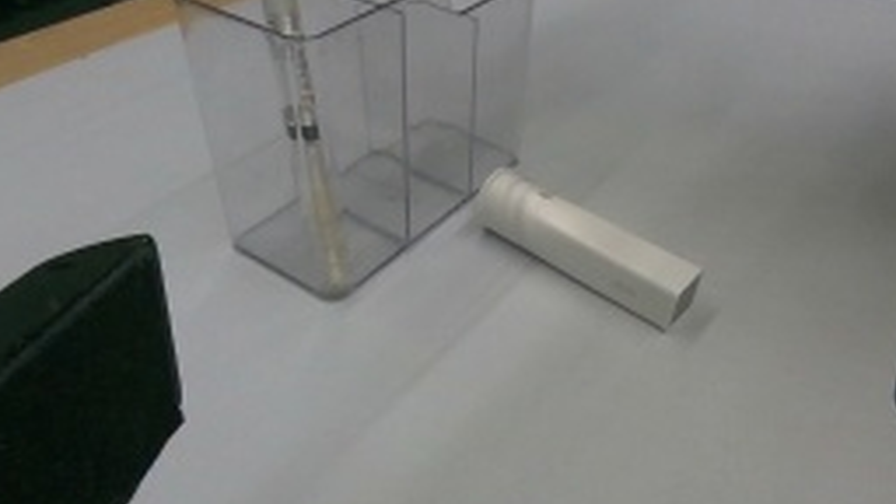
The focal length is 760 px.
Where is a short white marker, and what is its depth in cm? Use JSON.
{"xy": [589, 246], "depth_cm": 27.8}
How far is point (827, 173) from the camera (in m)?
0.355
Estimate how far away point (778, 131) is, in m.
0.381
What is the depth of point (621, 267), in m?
0.271
